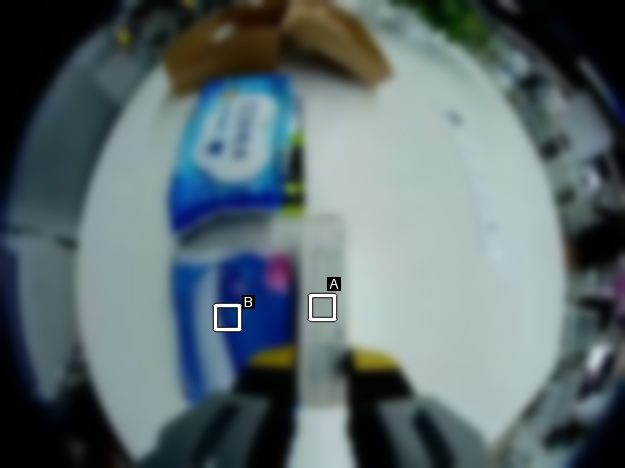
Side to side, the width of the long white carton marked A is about 27 mm.
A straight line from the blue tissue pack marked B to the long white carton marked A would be 55 mm long.
